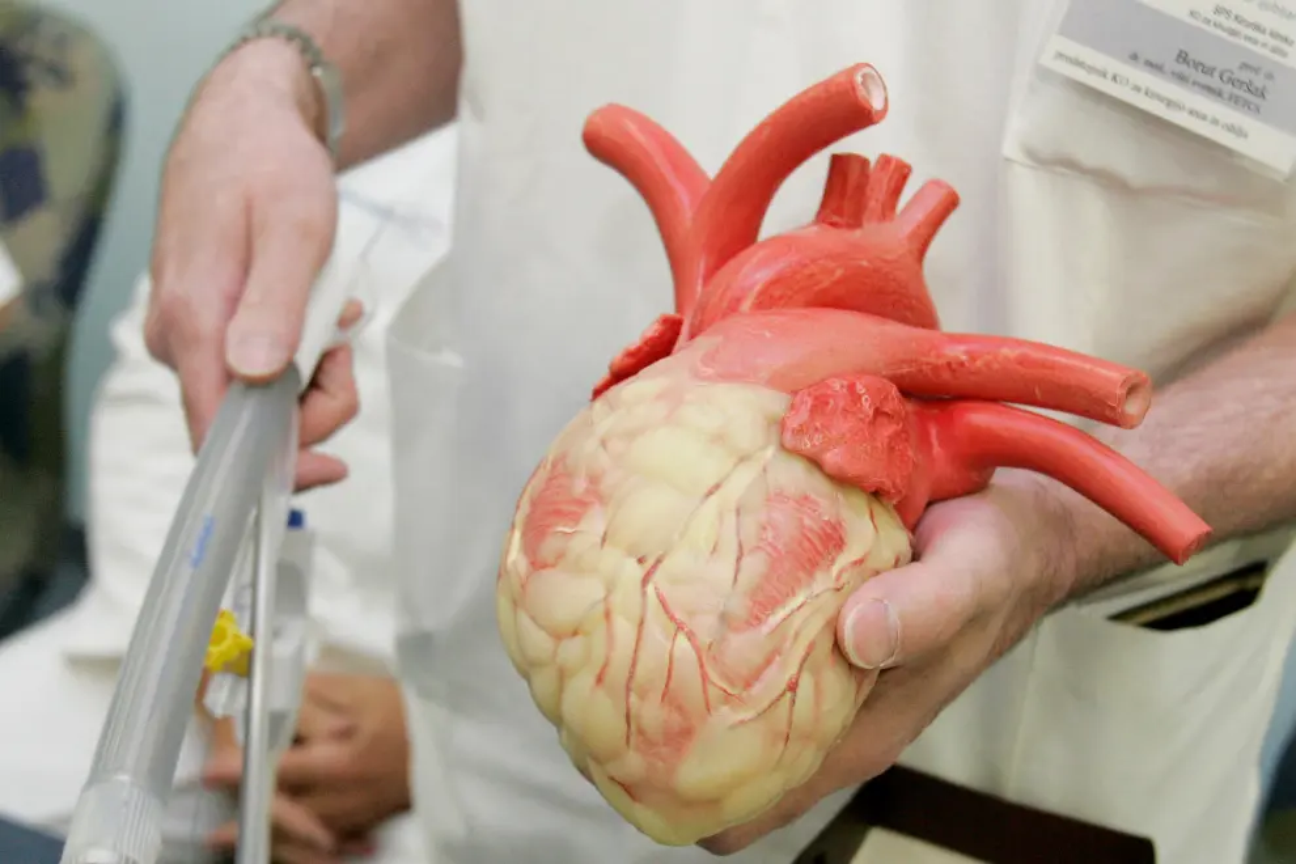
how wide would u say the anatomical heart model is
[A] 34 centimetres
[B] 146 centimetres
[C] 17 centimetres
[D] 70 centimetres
C
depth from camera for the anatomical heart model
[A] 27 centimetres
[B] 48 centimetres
B
